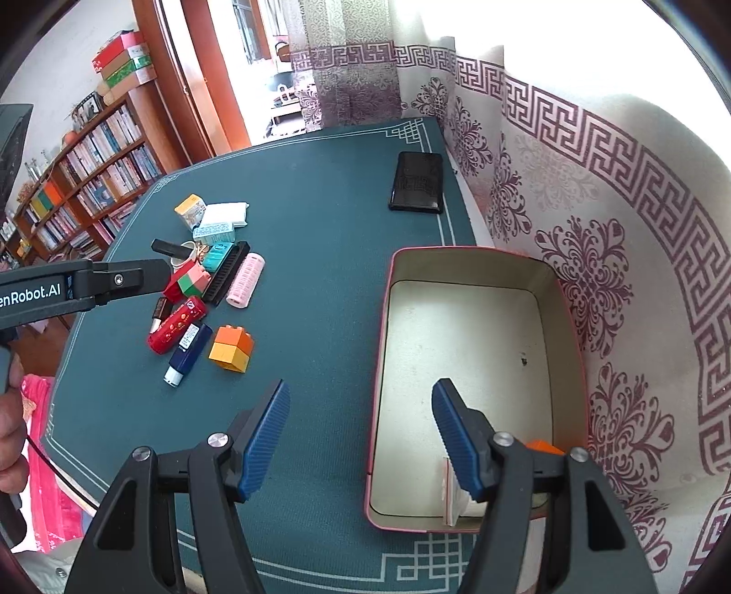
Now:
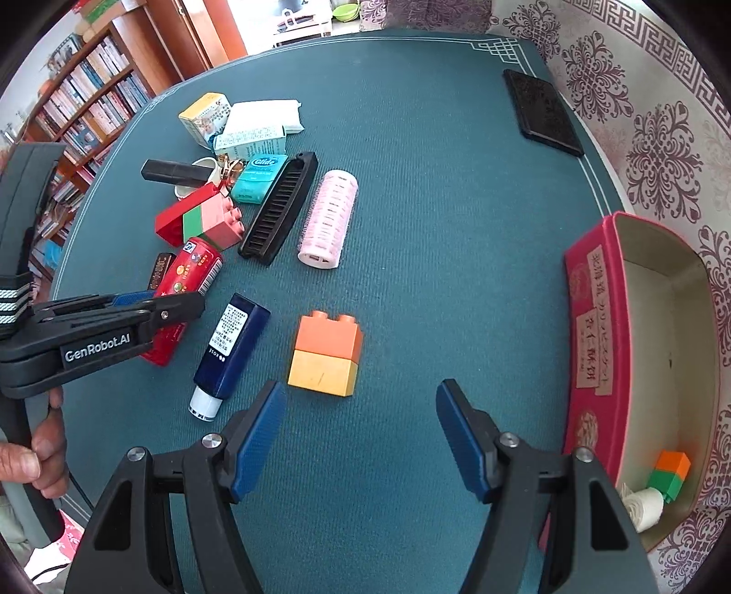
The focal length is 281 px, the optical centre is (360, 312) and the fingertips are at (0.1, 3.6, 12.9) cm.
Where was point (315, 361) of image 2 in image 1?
[221, 346]
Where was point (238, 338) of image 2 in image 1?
[193, 340]
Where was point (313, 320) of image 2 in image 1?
[224, 328]
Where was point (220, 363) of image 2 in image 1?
[183, 353]
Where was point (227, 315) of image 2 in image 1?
[189, 329]
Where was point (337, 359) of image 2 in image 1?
[230, 345]
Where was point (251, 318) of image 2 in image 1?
[201, 330]
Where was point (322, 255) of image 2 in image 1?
[236, 299]
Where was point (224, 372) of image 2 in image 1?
[184, 358]
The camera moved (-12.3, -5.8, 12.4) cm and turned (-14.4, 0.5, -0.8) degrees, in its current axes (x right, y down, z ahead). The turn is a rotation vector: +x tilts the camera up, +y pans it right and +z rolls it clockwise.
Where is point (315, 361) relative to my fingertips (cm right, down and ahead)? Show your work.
Match in image 1: (221, 346)
Lens distortion: too large to triangulate
Depth by eye ~ 14.2 cm
Right of the camera = (x - centre x) * depth / focal length = (315 - 360) * 14.2 / 281 = -2.3 cm
Down from the camera = (y - centre y) * depth / focal length = (361 - 312) * 14.2 / 281 = 2.5 cm
Offset = (right, down, depth) - fingertips = (-2.3, 2.5, 14.2) - (0.1, 3.6, 12.9) = (-2.4, -1.1, 1.3) cm
Between the fingers? no
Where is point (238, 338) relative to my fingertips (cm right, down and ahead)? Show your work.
Match in image 1: (193, 340)
Lens distortion: significant, but it mostly cancels in the depth
Corrected for the turn = (193, 340) rotated by (14.4, -0.5, 0.8) degrees = (188, 267)
Parallax in y = 267 - 338 = -71 px
Pixels from centre = 267 - 312 = -45 px
Depth = (focal length * move down - pixels from centre * move ahead) / parallax = (281 * (-5.8) - (-45) * 12.4) / (-71) = (-1629.8 - (-558)) / (-71) = -1071.8 / (-71) = 15.1 cm
Right of the camera ~ -7.0 cm
Down from the camera ~ 1.5 cm
Offset = (right, down, depth) - fingertips = (-7.0, 1.5, 15.1) - (0.1, 3.6, 12.9) = (-7.1, -2.1, 2.2) cm
Between the fingers? no
